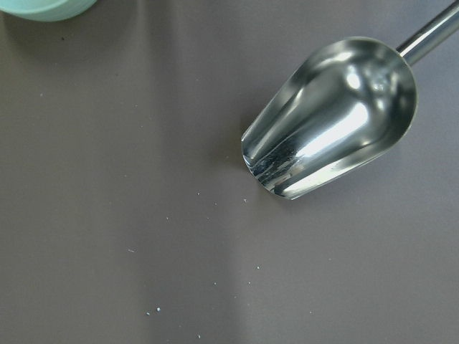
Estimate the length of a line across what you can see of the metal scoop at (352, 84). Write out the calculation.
Physical size ≈ 9.6 cm
Endpoints: (332, 44), (386, 149)
Size in the image = √((386 − 332)² + (149 − 44)²) = 118 px
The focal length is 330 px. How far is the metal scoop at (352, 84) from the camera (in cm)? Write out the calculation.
Depth = focal length × physical size ÷ size in the image = 330 × 9.6 ÷ 118 = 26.8 cm
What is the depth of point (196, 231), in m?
0.309
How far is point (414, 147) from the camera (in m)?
0.292
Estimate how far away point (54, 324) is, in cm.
32.2
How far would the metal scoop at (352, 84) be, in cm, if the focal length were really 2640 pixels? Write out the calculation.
Depth = focal length × physical size ÷ size in the image = 2640 × 9.6 ÷ 118 = 214.8 cm
